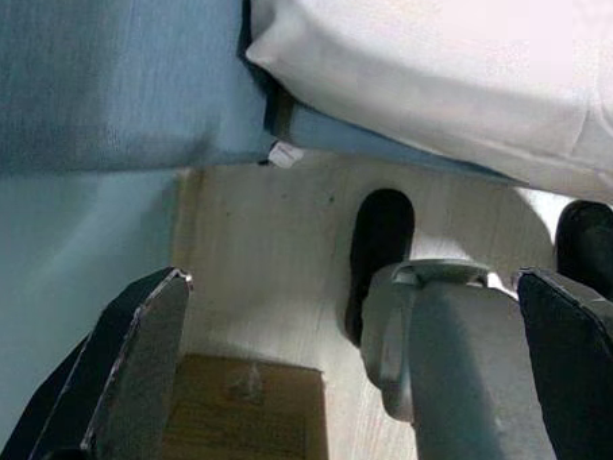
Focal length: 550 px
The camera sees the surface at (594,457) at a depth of 80 millimetres.
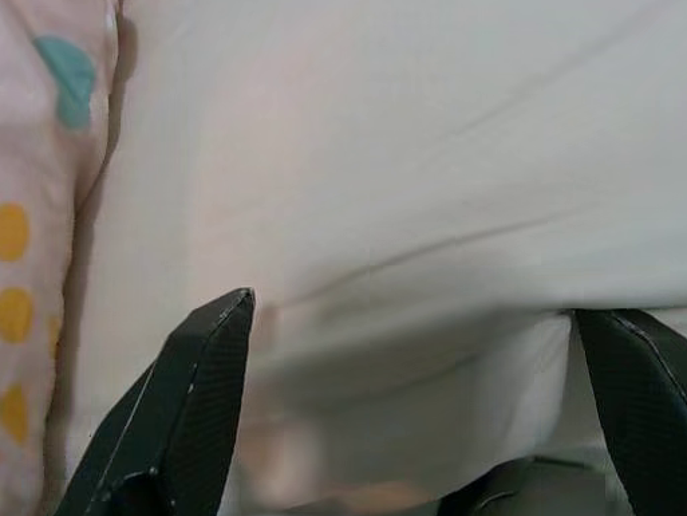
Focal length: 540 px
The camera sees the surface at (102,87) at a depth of 211 millimetres.
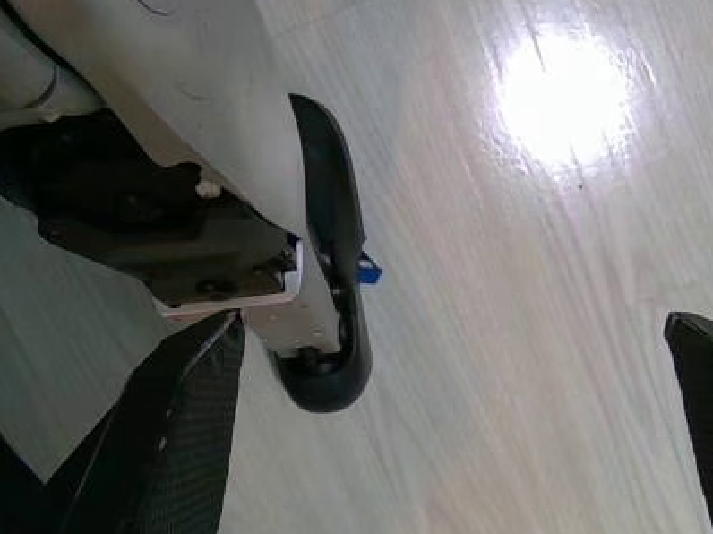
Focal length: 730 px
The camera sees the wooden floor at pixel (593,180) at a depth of 468 millimetres.
